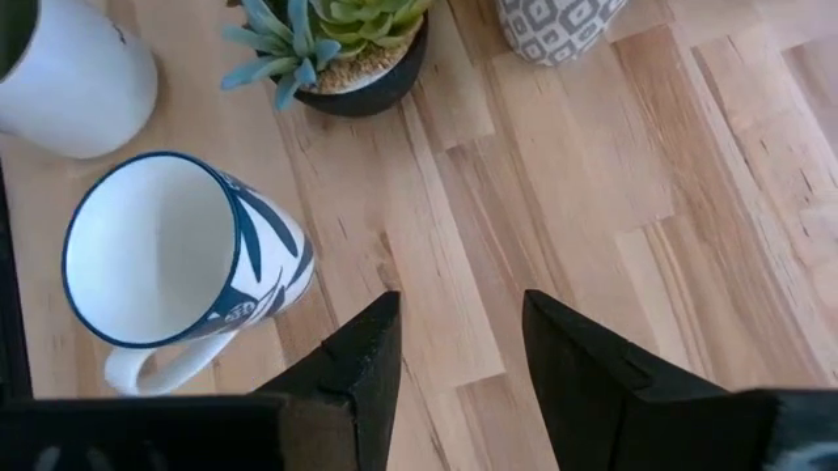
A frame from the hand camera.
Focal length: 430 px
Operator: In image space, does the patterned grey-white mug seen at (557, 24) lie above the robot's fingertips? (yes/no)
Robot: yes
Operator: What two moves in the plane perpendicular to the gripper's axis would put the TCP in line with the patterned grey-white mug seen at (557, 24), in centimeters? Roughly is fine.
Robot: 6 cm right, then 8 cm up
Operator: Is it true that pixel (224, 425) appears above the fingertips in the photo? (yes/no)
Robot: no
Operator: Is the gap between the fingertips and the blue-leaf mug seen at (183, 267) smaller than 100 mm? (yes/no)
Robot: no
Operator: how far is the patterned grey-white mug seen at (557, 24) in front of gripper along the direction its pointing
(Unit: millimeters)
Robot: 151 mm
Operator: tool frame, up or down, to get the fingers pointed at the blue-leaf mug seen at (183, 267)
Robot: down
